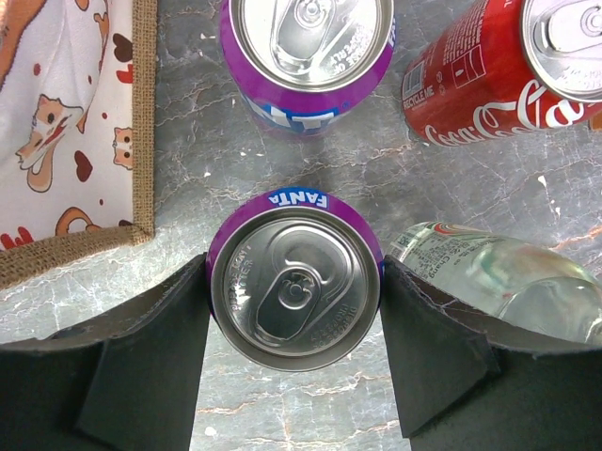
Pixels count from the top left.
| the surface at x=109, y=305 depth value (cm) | 24 |
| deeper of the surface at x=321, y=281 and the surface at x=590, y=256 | surface at x=590, y=256 |
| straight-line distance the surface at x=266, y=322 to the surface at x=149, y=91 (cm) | 17 |
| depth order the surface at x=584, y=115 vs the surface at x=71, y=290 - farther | surface at x=71, y=290 |
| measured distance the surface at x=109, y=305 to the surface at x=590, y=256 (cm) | 33 |
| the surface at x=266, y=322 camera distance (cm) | 12 |
